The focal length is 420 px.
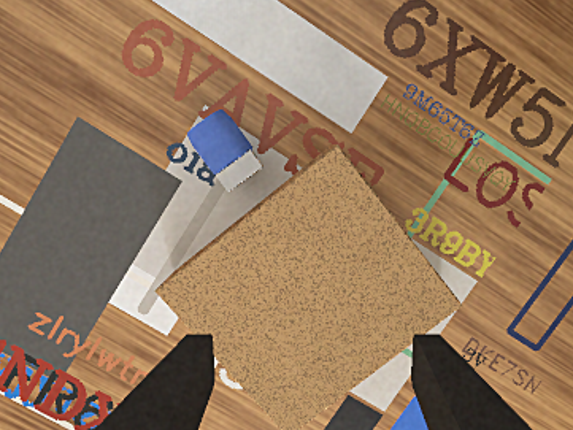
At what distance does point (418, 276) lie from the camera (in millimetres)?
196

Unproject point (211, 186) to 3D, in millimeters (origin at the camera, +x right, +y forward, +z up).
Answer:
(-38, 224, 15)

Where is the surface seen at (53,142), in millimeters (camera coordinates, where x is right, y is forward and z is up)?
(-117, 223, 37)

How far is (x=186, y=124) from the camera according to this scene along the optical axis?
0.22 meters

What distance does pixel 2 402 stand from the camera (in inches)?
9.68

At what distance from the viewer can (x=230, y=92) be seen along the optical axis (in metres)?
0.22

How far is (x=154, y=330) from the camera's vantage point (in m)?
0.24

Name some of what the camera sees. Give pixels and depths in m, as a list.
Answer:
- box [310, 291]: 0.199 m
- plug [224, 149]: 0.204 m

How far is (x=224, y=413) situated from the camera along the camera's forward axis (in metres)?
0.24

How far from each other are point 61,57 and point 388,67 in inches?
6.40

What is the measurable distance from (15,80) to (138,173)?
74 mm

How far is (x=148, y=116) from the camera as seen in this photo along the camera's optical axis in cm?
22.0

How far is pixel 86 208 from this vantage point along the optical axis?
0.747 ft

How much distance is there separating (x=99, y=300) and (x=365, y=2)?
0.21 meters
